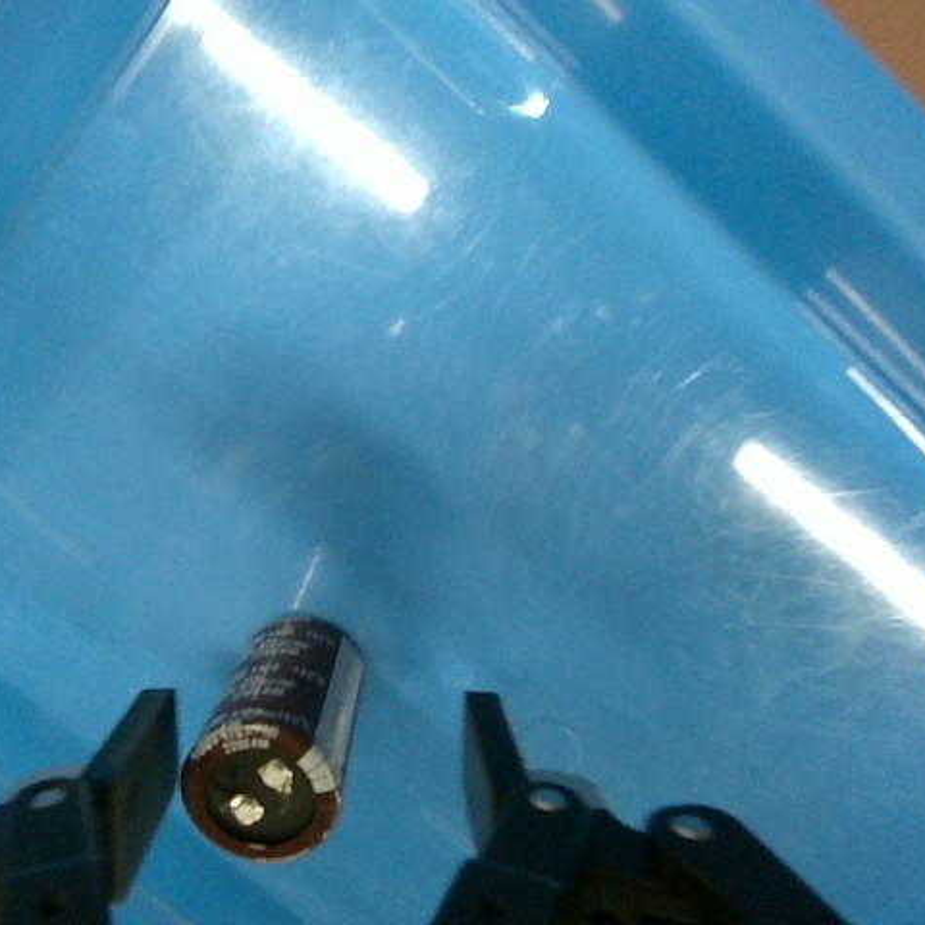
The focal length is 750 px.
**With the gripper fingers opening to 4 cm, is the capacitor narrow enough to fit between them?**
Yes

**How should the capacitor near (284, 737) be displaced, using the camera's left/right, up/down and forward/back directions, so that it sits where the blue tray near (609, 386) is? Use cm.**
6.6 cm right / 6.6 cm up / 2.1 cm forward

